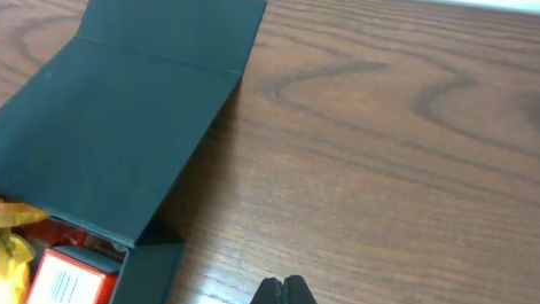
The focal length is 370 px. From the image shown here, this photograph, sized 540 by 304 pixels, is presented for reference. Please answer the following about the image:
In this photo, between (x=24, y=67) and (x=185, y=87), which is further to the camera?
(x=24, y=67)

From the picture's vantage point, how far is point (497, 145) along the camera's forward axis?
290 mm

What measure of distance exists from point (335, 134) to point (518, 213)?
0.154m

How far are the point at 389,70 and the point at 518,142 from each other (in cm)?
11.7

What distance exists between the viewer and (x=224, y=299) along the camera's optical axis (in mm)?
318

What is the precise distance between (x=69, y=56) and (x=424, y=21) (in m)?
0.346

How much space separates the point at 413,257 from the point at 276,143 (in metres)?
0.148

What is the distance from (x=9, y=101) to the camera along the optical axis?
1.167 ft

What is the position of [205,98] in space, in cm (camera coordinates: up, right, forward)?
(4.8, -5.7, 33.6)

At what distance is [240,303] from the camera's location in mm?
314

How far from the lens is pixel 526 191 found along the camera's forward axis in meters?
0.279

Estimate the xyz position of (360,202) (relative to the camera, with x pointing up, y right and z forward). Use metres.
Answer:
(-0.042, 0.075, 0.307)

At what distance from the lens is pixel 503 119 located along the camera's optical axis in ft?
0.961

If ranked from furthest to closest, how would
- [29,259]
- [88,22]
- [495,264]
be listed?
[88,22]
[29,259]
[495,264]

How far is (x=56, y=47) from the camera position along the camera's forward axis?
0.416 metres

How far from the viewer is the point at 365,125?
12.54 inches

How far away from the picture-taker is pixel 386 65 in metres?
0.324

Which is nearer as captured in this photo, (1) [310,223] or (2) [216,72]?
(1) [310,223]

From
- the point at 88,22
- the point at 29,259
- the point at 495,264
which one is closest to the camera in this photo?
the point at 495,264

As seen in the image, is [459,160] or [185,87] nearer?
[459,160]

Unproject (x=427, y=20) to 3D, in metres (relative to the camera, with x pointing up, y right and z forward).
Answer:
(0.114, 0.137, 0.324)

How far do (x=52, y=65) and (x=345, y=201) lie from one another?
32.0 cm

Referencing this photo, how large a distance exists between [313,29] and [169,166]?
181 mm
